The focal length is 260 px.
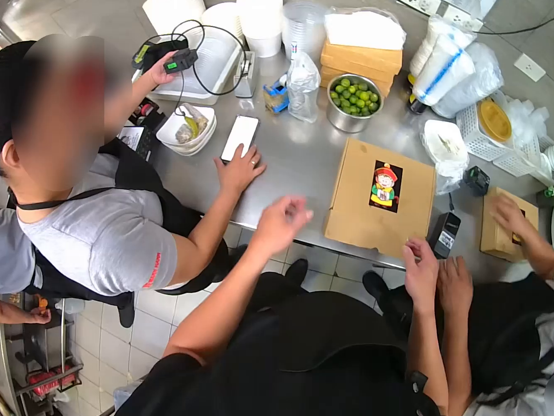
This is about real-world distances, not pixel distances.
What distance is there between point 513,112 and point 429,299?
773 mm

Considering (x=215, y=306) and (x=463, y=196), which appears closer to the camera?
(x=215, y=306)

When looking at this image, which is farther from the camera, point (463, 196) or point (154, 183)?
point (463, 196)

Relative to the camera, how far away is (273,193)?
718mm

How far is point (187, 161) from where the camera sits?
0.76 m

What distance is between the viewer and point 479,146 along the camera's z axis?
0.63 metres

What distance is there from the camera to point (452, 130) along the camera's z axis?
66.3cm

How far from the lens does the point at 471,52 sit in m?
0.45

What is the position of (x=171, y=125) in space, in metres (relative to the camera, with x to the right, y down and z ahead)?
(-0.312, -0.245, 0.688)

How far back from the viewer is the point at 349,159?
0.63m

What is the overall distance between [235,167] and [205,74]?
1.016 feet

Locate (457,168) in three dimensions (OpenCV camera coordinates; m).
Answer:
(0.542, -0.127, 0.629)

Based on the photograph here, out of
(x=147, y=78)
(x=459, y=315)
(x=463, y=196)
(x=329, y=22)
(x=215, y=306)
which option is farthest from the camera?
(x=463, y=196)

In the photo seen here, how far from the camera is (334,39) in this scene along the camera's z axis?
55.9 centimetres

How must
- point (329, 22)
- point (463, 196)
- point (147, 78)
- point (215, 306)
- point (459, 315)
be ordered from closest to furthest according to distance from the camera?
point (215, 306)
point (459, 315)
point (329, 22)
point (147, 78)
point (463, 196)

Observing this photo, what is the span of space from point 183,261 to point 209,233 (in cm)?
9.6

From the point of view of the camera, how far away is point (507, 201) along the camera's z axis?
492 millimetres

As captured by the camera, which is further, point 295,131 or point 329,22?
point 295,131

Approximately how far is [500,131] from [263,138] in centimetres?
78.0

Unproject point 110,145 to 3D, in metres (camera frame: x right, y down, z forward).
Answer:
(-0.343, -0.133, 0.436)

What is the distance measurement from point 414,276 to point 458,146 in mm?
515

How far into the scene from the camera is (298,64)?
59.0cm

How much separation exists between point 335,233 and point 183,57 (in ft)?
1.94
